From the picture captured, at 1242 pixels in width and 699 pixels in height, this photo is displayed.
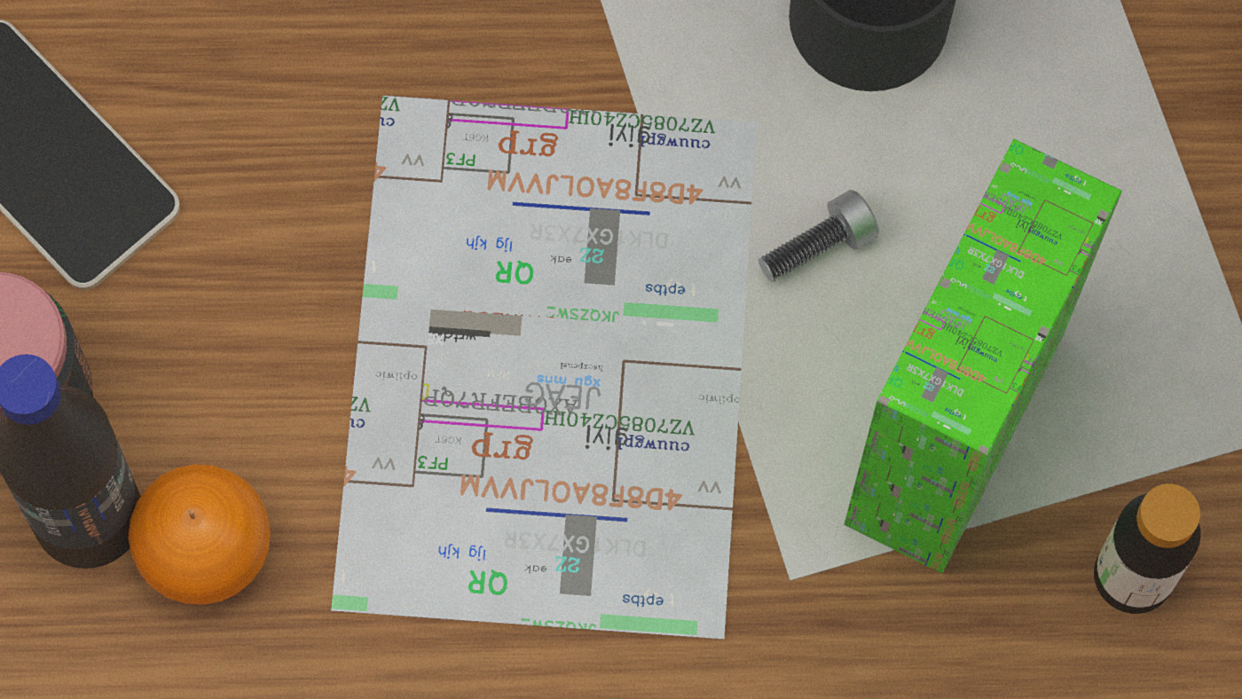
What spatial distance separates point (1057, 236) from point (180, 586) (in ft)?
1.612

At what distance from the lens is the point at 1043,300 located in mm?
1721

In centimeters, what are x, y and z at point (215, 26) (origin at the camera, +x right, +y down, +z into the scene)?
(-22.9, -18.2, 200.6)

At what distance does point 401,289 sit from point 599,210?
118mm

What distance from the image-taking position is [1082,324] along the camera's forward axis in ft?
6.413

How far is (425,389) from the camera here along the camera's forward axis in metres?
1.938

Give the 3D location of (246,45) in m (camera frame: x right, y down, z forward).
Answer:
(-0.211, -0.171, 2.003)

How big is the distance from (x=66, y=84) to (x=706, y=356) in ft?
1.274

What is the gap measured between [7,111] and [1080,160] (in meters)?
0.598

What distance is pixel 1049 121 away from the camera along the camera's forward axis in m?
1.992

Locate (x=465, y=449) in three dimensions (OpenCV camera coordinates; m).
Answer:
(-0.084, 0.054, 1.928)

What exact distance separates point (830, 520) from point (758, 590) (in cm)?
5.5

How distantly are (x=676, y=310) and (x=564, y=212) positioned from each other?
0.084 m

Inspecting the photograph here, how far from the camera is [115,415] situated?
1.933m

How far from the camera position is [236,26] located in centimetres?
200.6

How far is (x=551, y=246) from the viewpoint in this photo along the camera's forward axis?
77.37 inches

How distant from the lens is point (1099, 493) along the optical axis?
6.319 feet

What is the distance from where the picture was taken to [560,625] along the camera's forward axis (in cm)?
189.8
